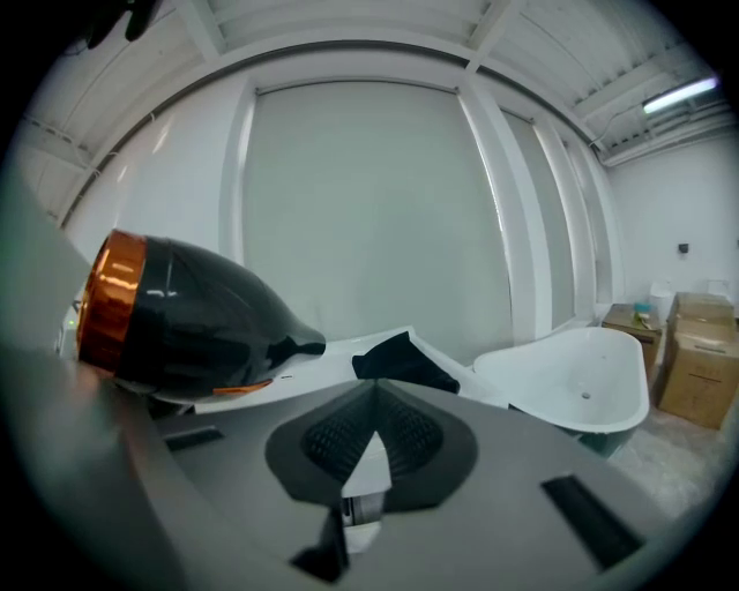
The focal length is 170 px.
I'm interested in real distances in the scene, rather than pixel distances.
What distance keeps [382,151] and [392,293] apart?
2.683 feet

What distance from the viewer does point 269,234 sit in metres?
0.762

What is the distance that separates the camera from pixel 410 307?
889 millimetres

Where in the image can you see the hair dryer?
(186,319)

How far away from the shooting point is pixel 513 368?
2.349 ft

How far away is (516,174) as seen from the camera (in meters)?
0.780

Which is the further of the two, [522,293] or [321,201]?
[522,293]

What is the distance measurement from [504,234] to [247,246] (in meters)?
1.530

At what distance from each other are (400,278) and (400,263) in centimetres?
7.7

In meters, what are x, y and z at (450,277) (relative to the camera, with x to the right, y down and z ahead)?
(0.440, -0.091, 0.925)

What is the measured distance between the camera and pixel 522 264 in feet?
2.929

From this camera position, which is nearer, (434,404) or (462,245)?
(434,404)

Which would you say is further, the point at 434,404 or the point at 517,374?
the point at 517,374

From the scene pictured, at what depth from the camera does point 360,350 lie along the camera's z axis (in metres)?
0.635

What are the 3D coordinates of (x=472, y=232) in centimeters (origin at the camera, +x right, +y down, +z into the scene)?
(61.1, -37.3, 94.3)

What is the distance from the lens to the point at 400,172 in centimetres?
85.8

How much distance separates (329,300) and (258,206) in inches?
24.47

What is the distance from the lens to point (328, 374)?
56.4 cm
